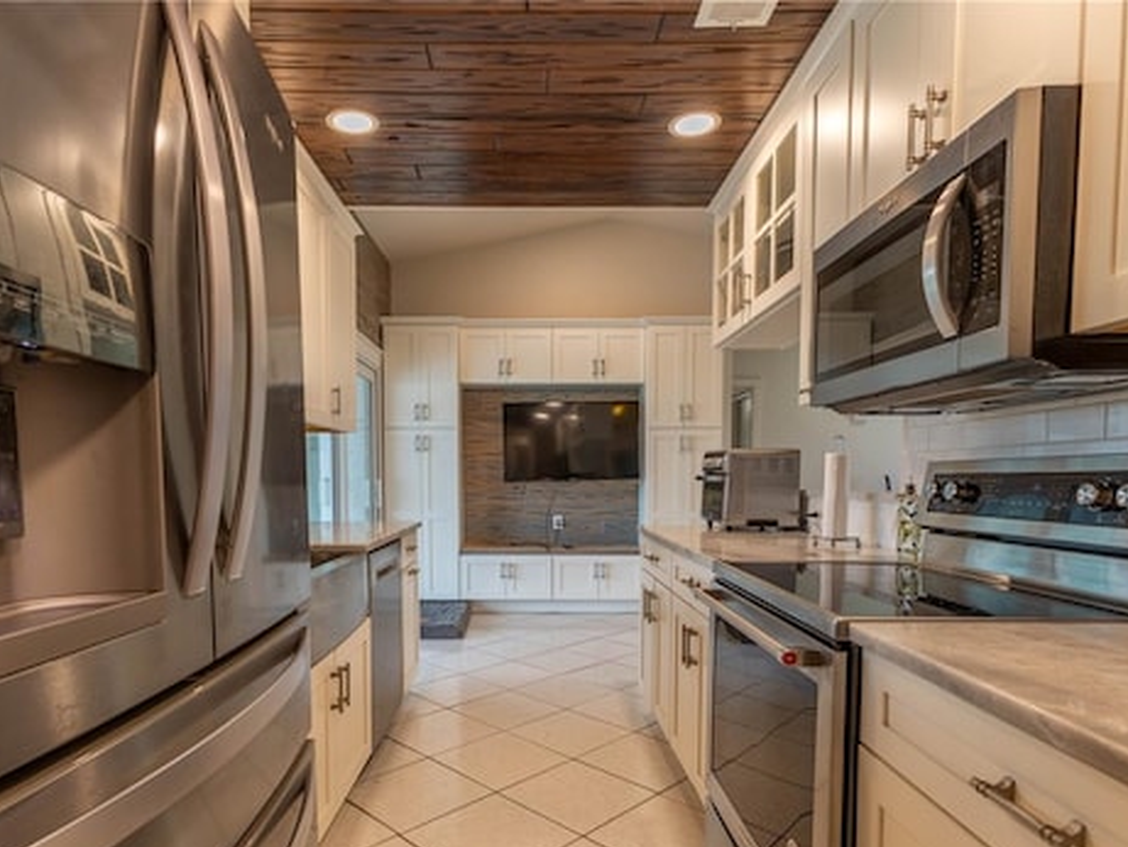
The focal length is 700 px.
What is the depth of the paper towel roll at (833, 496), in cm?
237.1
